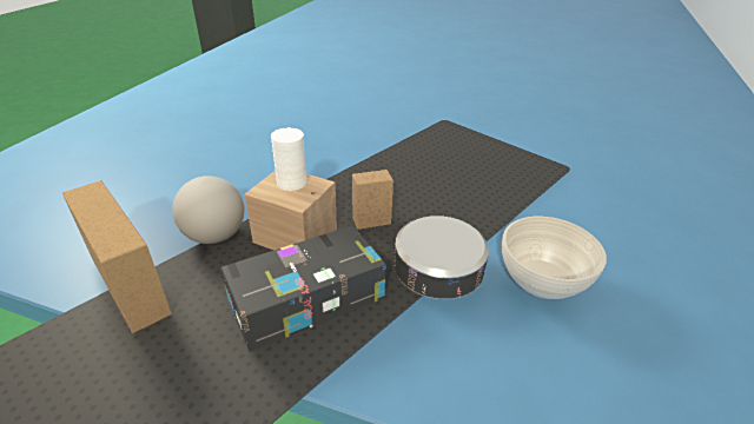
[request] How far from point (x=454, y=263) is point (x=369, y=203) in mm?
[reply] 117
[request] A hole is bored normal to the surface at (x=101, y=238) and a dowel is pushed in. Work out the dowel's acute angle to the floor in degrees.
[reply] 90
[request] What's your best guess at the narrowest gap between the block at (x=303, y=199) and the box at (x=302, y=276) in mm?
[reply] 16
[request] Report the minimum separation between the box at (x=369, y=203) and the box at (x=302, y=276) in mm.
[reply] 45
